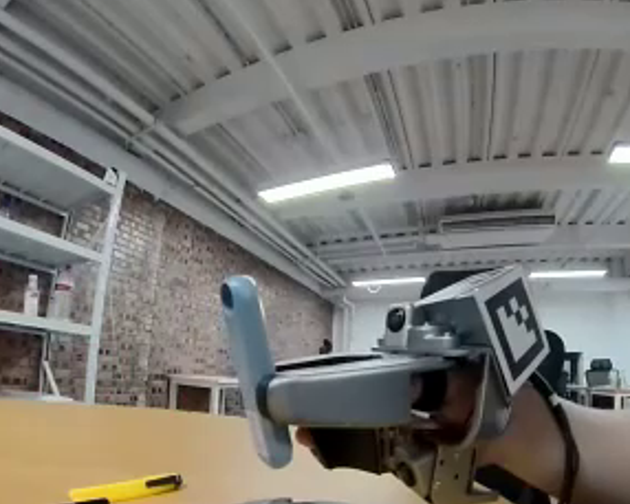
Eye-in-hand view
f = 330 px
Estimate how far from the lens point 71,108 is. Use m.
Looks like 2.11 m.
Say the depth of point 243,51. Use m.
2.28 m, roughly.
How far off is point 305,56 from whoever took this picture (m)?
The depth is 2.12 m.
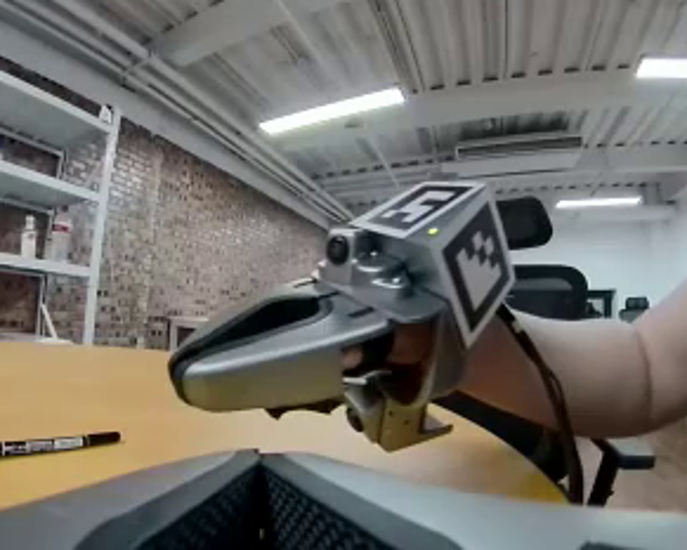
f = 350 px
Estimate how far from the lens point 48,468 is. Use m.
Looks like 0.16 m.
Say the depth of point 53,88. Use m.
1.75 m, roughly.
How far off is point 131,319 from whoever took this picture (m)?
The depth is 2.37 m.
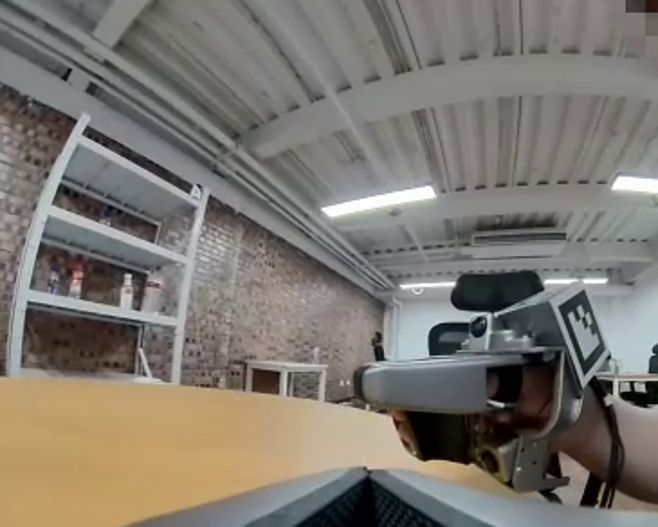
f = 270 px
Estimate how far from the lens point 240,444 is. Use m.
Looks like 0.29 m.
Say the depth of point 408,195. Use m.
2.52 m, roughly.
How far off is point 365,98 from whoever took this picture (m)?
The depth is 2.03 m.
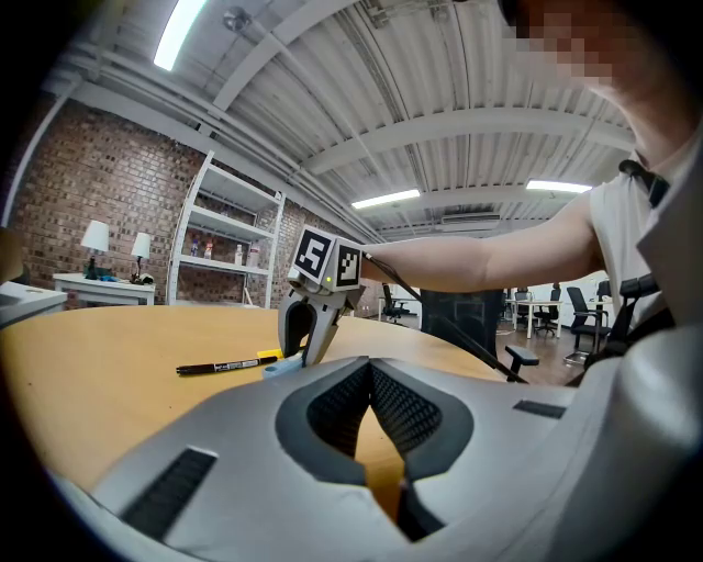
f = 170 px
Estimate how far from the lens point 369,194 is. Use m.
Looks like 3.20 m.
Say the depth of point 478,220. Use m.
3.31 m, roughly.
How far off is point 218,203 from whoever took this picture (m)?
The depth is 1.57 m.
